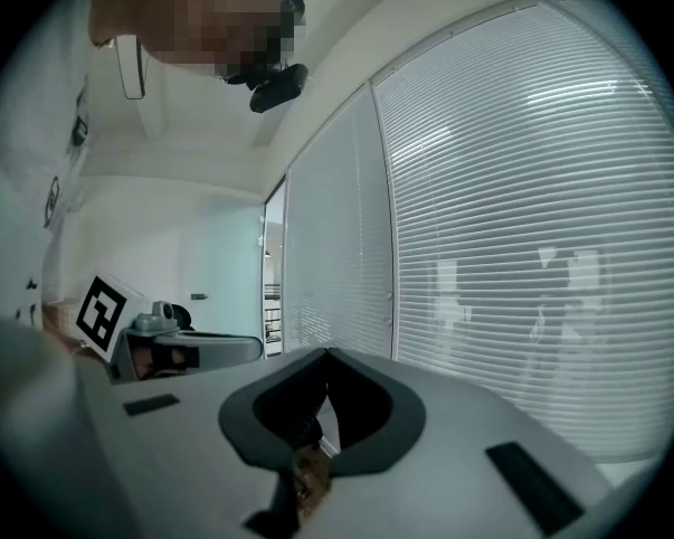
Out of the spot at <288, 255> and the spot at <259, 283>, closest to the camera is the spot at <288, 255>.
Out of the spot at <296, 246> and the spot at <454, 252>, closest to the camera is the spot at <454, 252>.
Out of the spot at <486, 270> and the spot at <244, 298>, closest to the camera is the spot at <486, 270>.
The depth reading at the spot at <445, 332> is 0.4 m.
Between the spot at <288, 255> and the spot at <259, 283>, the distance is 1.0 m.
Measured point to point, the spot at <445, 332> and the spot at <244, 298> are 2.1 m apart.
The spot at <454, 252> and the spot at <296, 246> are 1.0 m apart.
